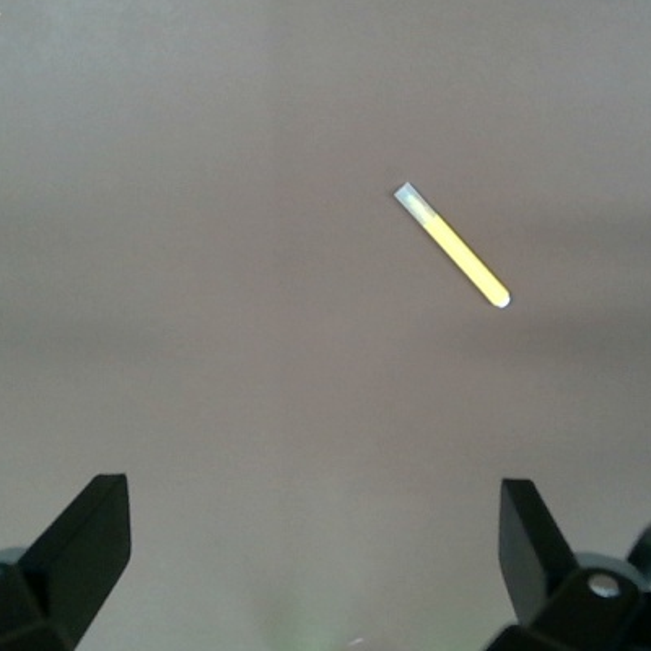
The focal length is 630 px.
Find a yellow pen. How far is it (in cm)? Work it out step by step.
Position in the image: (456, 251)
Opposite edges: (400, 187), (507, 306)
Size in pixels = √((507 − 400)² + (306 − 187)²) = 160 px
Real size ≈ 13.4 cm
Distance = focal length × real size / size in pixels = 630 × 13.4 / 160 = 52.8 cm
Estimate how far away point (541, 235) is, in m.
0.52
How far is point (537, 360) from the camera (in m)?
0.54
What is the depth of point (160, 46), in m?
0.49
